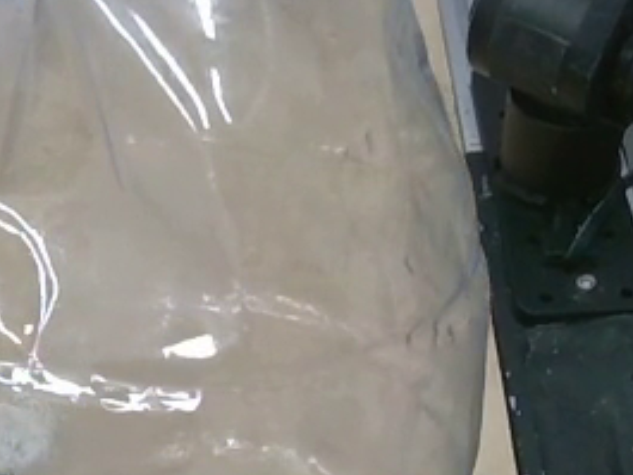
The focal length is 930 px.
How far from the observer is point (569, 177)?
50.2 cm

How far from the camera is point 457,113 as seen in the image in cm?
60.2

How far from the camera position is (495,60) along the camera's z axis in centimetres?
45.5

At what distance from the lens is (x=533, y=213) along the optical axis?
20.48 inches

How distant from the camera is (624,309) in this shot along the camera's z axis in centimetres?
47.5

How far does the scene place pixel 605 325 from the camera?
472 mm

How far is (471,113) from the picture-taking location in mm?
596
